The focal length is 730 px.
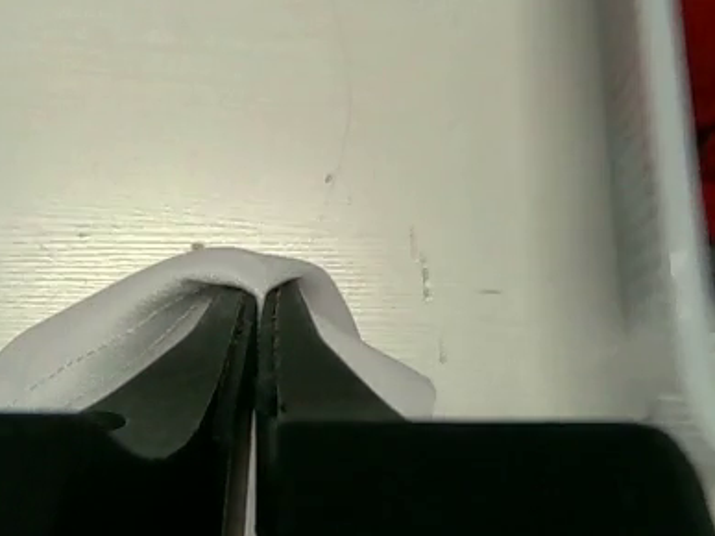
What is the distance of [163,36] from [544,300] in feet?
0.782

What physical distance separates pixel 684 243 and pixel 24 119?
0.989 ft

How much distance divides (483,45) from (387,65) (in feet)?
0.183

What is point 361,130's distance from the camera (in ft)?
1.227

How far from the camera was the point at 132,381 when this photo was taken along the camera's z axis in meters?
0.088

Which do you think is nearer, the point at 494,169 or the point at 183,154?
the point at 183,154

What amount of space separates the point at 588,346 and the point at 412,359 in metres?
0.090

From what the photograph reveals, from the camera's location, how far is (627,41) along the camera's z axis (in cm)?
36.1

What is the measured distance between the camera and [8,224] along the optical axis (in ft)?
1.100

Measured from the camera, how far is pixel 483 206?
37.9 cm

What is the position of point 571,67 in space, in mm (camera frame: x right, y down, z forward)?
(117, -111, 401)

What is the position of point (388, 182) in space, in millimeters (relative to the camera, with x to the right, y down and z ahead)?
(16, -44, 372)

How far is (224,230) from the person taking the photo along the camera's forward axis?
353mm

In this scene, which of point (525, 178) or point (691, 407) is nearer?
point (691, 407)

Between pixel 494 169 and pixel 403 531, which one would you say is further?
pixel 494 169

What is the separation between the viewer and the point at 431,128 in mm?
381

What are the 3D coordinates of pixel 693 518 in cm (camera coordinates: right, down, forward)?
(1.5, 1.1, 3.4)

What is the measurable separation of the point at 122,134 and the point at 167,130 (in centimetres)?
2.2

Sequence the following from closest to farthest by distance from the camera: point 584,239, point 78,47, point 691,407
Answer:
point 691,407 < point 78,47 < point 584,239

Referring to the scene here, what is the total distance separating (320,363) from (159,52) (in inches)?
12.16

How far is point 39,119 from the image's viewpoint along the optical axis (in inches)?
13.62

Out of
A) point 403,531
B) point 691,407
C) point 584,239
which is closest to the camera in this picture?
point 403,531

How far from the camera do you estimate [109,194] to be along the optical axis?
1.136 feet
